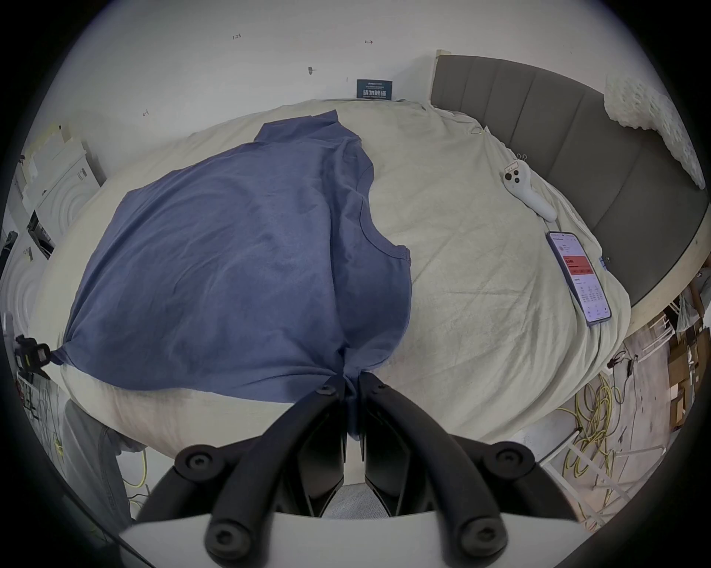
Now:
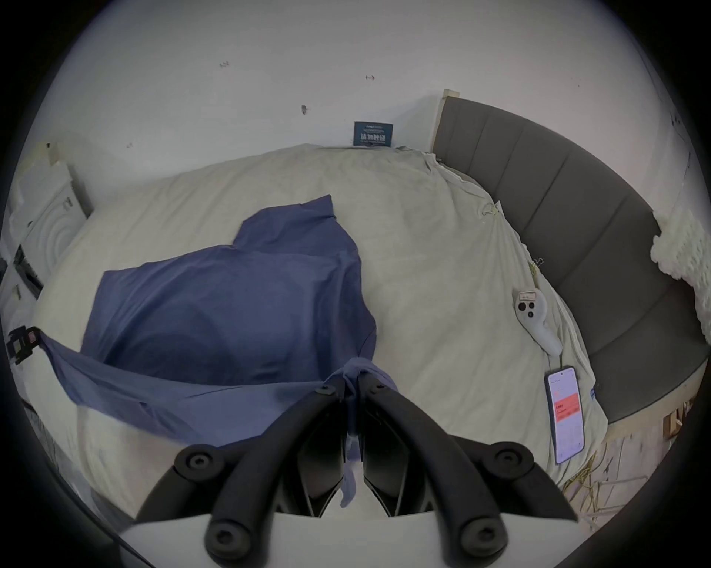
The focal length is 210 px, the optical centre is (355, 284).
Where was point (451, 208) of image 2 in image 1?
[442, 126]
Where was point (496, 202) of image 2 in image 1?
[484, 127]
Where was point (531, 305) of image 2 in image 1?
[516, 172]
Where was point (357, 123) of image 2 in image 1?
[359, 81]
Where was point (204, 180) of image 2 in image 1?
[222, 127]
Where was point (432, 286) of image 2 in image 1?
[423, 156]
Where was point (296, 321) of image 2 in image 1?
[305, 167]
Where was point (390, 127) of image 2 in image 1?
[390, 83]
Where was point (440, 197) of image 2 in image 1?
[432, 121]
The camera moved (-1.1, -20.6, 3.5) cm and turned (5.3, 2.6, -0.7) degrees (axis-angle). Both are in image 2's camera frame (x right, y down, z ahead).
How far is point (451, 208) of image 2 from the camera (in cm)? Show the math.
Match in image 1: (442, 126)
Lens distortion: too large to triangulate
Depth ≈ 45.5 cm
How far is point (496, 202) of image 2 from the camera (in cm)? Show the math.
Match in image 1: (484, 127)
Lens distortion: too large to triangulate
Depth ≈ 46.9 cm
